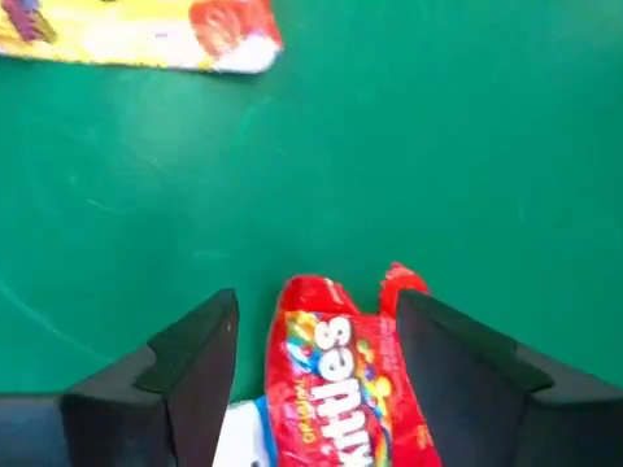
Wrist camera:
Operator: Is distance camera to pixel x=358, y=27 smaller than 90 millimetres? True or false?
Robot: false
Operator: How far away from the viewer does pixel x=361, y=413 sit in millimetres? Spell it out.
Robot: one hundred twenty-six millimetres
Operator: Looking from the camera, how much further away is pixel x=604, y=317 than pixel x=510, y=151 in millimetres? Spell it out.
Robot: thirty millimetres
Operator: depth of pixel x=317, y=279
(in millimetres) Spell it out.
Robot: one hundred thirty-one millimetres
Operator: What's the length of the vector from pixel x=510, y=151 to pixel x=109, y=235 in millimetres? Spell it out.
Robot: one hundred fifty-seven millimetres
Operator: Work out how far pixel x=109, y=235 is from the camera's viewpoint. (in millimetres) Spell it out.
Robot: one hundred fourteen millimetres
